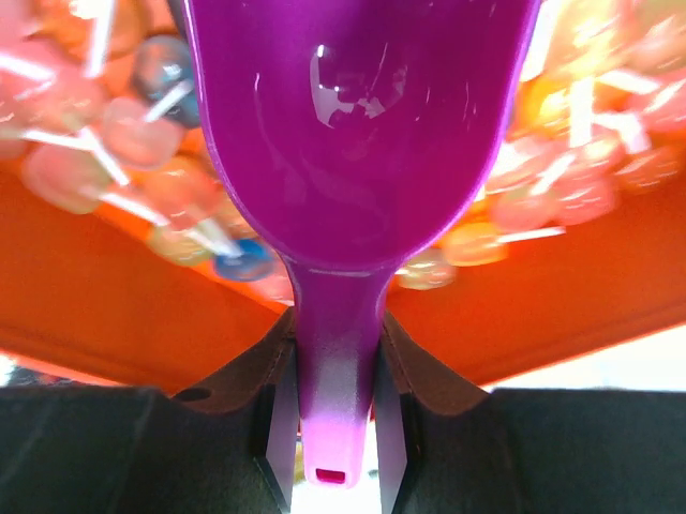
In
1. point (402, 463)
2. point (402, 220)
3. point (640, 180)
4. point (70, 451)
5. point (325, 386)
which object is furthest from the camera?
point (640, 180)

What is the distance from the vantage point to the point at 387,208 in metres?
0.088

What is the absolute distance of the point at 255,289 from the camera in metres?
0.186

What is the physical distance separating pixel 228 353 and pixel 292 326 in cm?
8.5

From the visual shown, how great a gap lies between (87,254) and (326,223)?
0.370 feet

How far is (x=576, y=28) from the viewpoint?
10.4 centimetres

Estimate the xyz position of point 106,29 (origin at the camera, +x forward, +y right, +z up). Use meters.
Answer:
(0.096, -0.054, 0.053)

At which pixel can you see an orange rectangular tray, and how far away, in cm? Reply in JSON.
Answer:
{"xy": [129, 321], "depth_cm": 16.8}

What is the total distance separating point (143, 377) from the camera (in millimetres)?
168

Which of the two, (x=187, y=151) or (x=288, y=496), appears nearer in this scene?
(x=288, y=496)

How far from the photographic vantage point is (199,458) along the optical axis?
0.151 ft

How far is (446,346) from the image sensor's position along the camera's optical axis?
175mm

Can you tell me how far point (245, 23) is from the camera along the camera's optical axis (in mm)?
75

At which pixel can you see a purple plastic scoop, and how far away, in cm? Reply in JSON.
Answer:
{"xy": [364, 139], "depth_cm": 8.6}

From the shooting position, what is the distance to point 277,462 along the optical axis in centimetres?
7.6

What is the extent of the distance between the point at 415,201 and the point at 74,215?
127 mm

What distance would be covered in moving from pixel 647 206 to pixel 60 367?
8.50 inches

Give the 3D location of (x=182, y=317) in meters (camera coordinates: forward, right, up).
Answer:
(0.182, -0.070, -0.024)

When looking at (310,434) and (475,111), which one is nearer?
(475,111)
